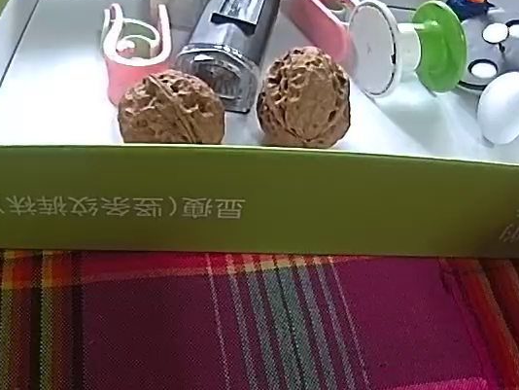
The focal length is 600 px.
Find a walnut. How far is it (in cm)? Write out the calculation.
Pixel: (165, 104)
Endpoints: (118, 106), (222, 106)
Apparent span = 222 - 118 = 104 px
True span ~ 2.9 cm
Depth = focal length * true span / apparent span = 600 * 2.9 / 104 = 16.7 cm
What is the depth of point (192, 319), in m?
0.142
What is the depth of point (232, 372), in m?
0.134
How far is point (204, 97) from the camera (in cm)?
15.8
